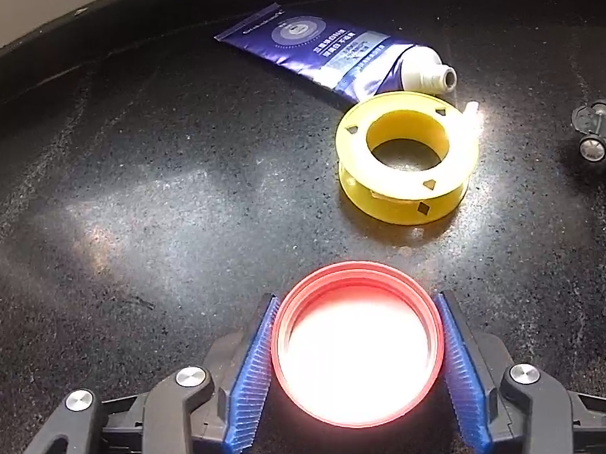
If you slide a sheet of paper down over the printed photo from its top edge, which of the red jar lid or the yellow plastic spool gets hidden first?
the yellow plastic spool

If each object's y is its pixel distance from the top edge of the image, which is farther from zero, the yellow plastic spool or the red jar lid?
the red jar lid

